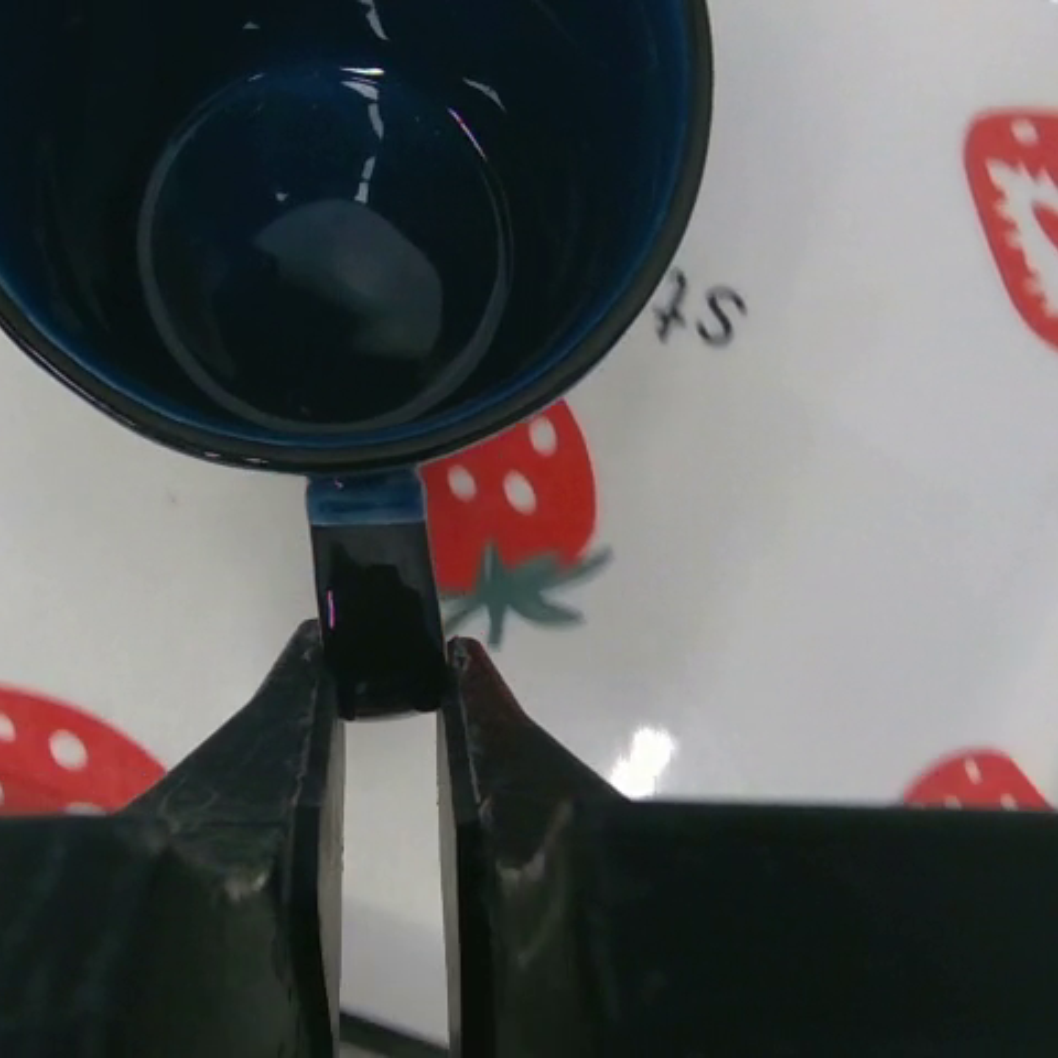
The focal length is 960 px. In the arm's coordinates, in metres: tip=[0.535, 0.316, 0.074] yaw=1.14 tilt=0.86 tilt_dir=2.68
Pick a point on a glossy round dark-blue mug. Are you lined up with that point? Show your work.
Glossy round dark-blue mug: at (307, 210)
Going straight down, the gripper lands at: (396, 656)
Offset right in the image ≈ -0.014 m
Offset up in the image ≈ 0.072 m
Image right, in the arm's axes = (cos(yaw), sin(yaw)) = (cos(1.14), sin(1.14)) = (0.418, 0.909)
Image up, in the arm's axes = (-sin(yaw), cos(yaw)) = (-0.909, 0.418)
Move = offset right × image right + offset up × image up = -0.014 × (0.418, 0.909) + 0.072 × (-0.909, 0.418) = (-0.071, 0.017) m
Target = tip + move = (0.535, 0.316) + (-0.071, 0.017) = (0.464, 0.333) m
Length of the move = √((-0.071)² + 0.017²) = 0.073 m
Lined up (within 0.02 m)? 0.073 ≥ 0.02, so no
